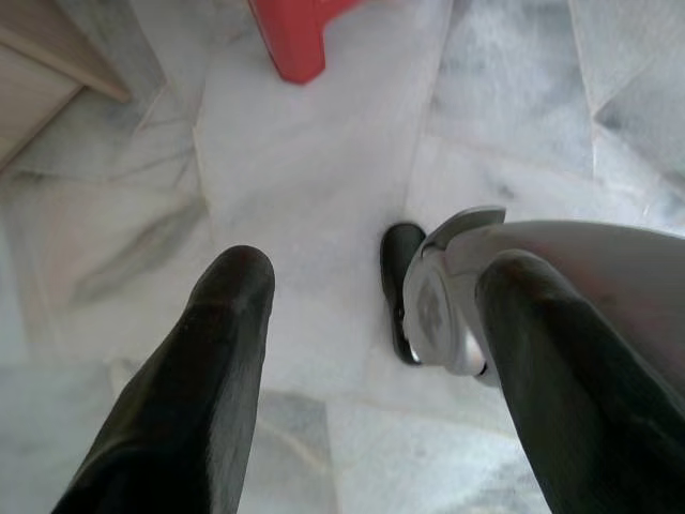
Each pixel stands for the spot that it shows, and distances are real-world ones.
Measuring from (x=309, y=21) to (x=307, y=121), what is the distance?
158 mm

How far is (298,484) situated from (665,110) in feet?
2.38

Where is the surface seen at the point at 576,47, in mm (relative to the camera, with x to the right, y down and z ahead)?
(318, -286, 593)

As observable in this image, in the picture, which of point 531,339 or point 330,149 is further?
point 330,149

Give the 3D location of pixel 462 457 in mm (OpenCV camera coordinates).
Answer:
(163, 280, 597)

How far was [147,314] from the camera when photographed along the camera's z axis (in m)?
0.62

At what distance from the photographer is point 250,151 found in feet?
2.00

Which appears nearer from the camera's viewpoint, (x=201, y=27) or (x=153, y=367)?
(x=153, y=367)

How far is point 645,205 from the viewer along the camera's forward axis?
1.942 ft

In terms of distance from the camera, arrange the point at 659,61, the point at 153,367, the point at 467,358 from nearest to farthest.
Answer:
the point at 153,367, the point at 467,358, the point at 659,61

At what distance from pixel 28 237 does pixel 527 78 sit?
74.2cm

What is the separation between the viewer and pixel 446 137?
0.60m

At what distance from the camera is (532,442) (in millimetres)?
82

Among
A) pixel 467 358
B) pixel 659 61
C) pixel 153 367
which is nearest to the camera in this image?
pixel 153 367

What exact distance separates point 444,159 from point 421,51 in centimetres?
15.3

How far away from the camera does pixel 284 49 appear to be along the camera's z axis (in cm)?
52.3

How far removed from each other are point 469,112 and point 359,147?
0.16m

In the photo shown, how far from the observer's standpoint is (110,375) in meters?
0.62

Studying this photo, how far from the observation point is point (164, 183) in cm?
60.9

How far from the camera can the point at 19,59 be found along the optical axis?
43.0cm

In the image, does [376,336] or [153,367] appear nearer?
[153,367]

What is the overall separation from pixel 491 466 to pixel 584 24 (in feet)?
2.04

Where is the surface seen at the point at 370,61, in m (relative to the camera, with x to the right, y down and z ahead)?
(0.036, -0.270, 0.604)
